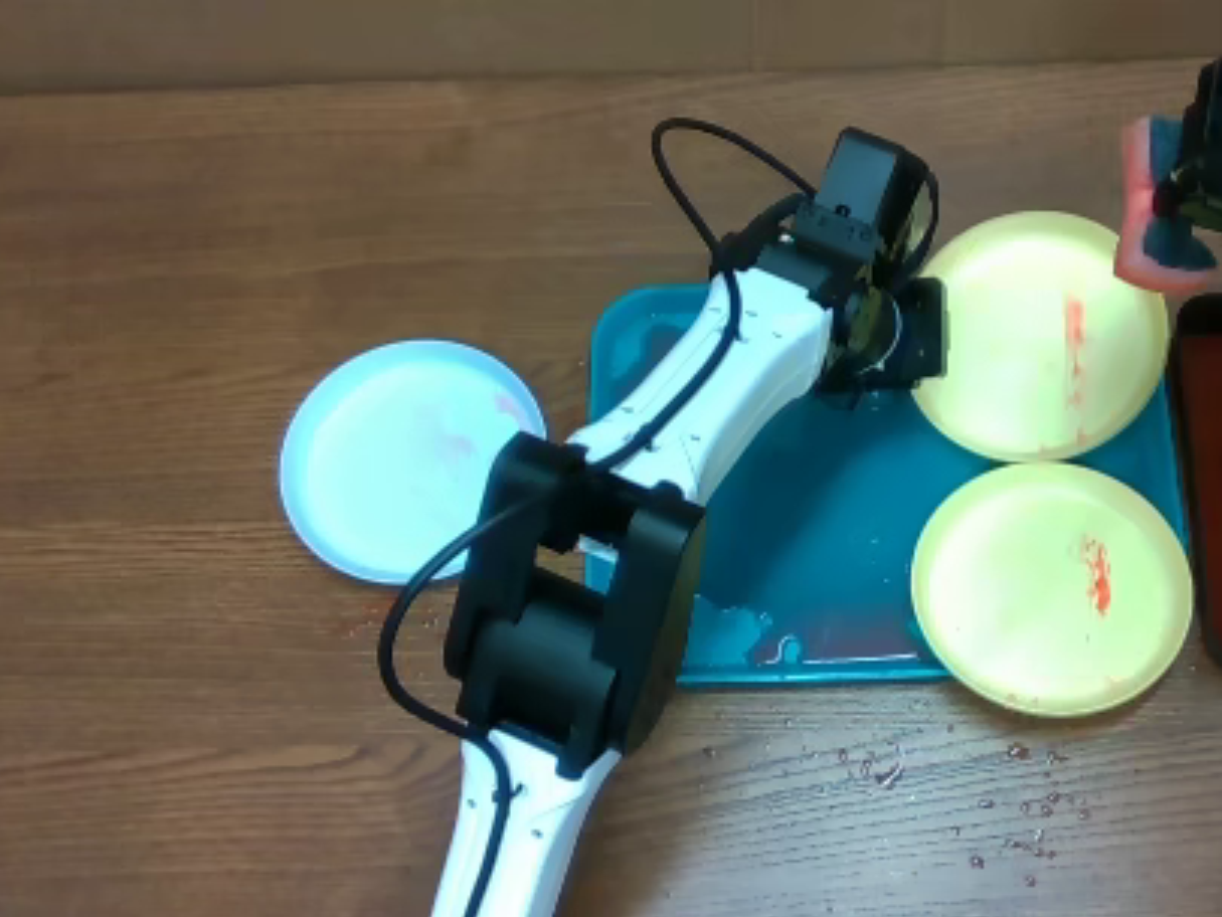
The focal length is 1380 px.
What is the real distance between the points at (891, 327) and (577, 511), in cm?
32.1
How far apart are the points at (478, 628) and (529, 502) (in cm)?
6.8
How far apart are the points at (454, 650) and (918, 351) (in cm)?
40.0
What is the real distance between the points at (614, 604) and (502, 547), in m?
0.054
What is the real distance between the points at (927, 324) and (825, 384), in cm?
7.8
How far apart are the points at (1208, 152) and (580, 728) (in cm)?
38.9
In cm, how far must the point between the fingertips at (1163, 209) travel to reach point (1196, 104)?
10.4
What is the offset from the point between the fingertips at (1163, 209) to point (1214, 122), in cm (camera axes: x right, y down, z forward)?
-0.5, -1.5, -10.8
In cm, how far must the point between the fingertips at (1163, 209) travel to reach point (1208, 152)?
11.0
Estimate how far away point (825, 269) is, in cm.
71.2
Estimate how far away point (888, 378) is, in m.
0.889
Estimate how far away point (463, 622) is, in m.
0.595
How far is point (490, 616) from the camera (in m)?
0.595
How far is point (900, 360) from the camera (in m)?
0.887
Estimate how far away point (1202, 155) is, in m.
0.639
